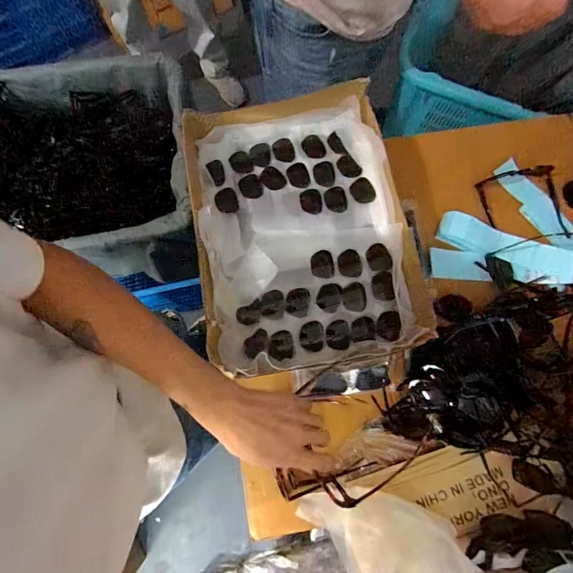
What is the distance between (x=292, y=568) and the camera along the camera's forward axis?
1.697 ft

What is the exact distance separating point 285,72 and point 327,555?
89.7 centimetres

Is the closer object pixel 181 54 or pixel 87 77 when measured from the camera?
pixel 87 77

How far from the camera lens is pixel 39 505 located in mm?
220

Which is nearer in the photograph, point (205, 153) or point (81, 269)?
point (81, 269)

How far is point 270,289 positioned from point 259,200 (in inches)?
6.29

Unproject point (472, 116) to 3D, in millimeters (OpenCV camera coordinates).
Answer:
(435, -398, 789)

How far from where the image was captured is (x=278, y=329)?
557 millimetres

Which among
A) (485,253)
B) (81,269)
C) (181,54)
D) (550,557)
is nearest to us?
(81,269)

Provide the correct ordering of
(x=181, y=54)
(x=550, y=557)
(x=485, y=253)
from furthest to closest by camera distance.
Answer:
(x=181, y=54) > (x=485, y=253) > (x=550, y=557)

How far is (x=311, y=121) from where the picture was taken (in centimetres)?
59.3

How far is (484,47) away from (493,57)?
0.130 feet

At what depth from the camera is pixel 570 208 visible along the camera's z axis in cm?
64.6

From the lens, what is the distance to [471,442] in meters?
0.509

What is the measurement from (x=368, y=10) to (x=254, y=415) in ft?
2.282

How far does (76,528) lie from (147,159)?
749 mm

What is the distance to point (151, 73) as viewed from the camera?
31.21 inches

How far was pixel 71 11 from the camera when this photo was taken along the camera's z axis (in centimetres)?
127.8

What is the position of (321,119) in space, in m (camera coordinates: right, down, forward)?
(0.061, -0.293, 0.590)

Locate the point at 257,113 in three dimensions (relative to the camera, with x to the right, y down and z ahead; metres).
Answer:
(-0.049, -0.290, 0.567)

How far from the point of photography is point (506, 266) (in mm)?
594

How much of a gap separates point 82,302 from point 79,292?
0.012 meters
